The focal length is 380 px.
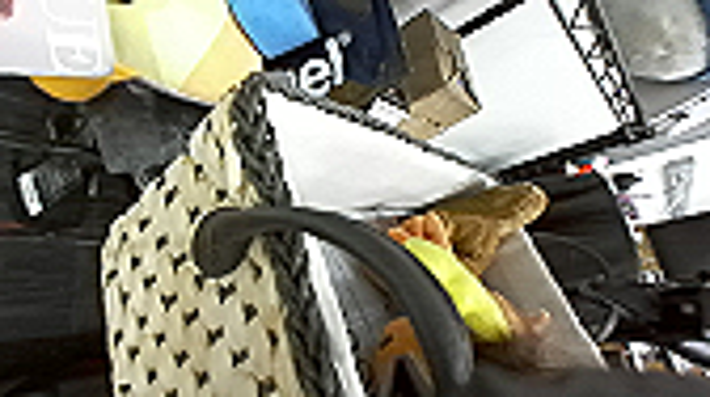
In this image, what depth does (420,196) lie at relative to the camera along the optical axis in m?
0.451

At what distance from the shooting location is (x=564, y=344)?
375 mm

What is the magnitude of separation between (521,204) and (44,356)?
36.21 inches

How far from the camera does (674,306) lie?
1.270 feet

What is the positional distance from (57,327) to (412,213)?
79.4cm

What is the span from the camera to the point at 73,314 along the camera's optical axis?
81.3cm

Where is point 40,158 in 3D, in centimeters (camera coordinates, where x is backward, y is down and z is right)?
(-83.1, -11.2, -68.4)

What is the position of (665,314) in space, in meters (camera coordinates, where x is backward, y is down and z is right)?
(-0.391, 0.110, 0.328)

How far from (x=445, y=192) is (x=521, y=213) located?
0.292ft

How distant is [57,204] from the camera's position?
828mm

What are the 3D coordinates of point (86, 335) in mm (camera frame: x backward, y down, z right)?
(-820, 277, -574)

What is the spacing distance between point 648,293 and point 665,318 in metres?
0.031

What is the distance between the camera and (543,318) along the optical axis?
38.2cm

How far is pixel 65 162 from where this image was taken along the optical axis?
860 millimetres

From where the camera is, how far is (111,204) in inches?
35.71

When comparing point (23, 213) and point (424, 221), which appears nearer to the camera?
point (424, 221)

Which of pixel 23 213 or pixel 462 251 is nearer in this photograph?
pixel 462 251

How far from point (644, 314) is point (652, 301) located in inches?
0.70

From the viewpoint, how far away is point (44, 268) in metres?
0.793

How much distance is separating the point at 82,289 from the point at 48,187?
236 mm

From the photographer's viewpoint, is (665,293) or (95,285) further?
(95,285)
